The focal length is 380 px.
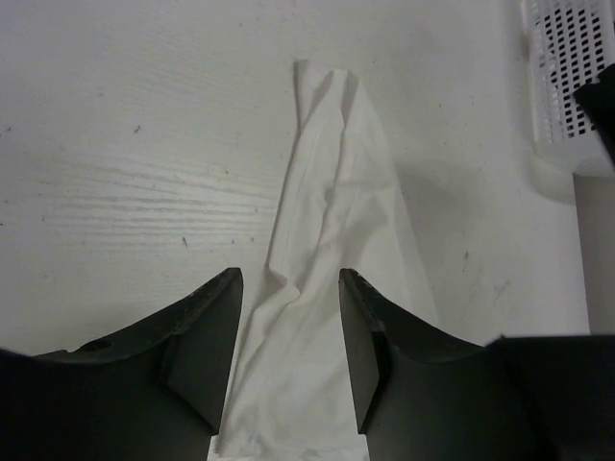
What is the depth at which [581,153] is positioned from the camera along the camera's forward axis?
1.638 ft

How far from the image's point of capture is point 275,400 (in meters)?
0.234

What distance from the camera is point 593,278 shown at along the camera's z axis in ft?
2.103

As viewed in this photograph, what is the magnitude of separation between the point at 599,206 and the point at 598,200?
0.039 feet

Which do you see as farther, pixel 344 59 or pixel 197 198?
pixel 344 59

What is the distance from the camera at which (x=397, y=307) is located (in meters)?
0.099

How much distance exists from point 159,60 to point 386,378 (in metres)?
0.211

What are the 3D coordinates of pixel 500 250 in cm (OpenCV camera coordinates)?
(23.7, 1.7, 44.2)

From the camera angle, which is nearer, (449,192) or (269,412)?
(269,412)

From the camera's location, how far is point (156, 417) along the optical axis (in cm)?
6.7

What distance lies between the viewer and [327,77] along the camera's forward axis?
0.289 metres

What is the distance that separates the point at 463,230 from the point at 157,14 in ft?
1.100

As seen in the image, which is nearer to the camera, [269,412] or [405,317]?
[405,317]

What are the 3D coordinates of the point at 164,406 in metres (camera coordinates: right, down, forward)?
(-0.026, 0.033, 0.071)

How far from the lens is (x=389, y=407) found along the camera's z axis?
2.69 inches

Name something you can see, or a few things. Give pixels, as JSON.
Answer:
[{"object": "white basket", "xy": [567, 86]}]

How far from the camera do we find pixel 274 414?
0.233m

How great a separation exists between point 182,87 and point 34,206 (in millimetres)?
101
